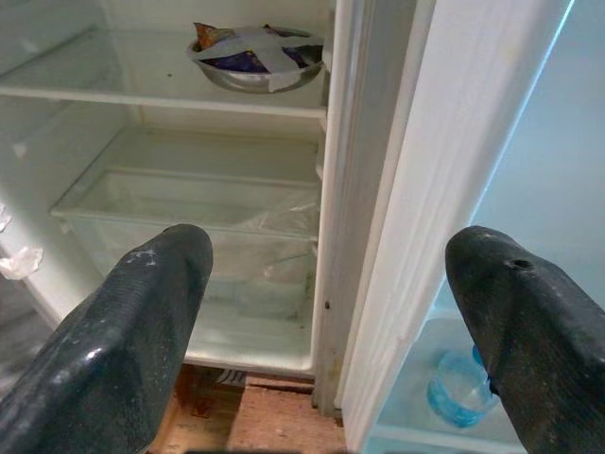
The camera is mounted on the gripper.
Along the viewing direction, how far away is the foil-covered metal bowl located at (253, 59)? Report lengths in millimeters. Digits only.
411
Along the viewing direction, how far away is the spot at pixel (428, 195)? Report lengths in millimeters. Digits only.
226
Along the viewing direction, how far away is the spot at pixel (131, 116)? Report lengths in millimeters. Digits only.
695
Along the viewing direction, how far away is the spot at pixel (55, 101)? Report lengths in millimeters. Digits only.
511
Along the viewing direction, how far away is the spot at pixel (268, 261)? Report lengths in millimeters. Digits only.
566
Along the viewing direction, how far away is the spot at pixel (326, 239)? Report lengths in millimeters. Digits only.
365
